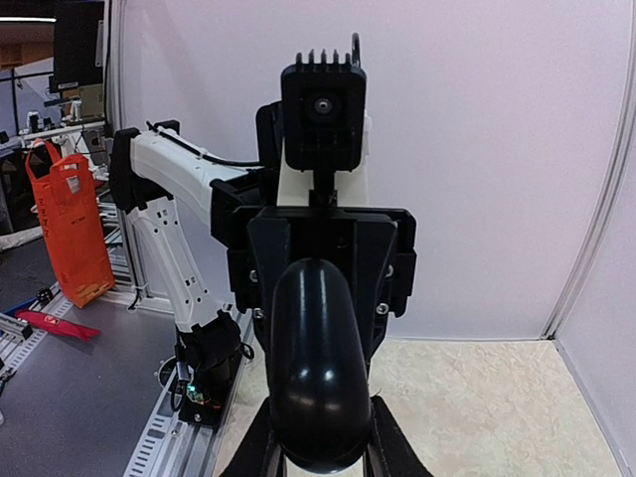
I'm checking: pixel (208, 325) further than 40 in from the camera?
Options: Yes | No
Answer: No
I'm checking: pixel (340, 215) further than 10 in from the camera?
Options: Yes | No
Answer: No
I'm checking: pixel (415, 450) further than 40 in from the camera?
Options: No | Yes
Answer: No
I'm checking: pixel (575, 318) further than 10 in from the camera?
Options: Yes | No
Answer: Yes
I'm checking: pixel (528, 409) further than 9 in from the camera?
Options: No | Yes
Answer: Yes
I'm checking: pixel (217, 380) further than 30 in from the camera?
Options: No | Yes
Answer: No
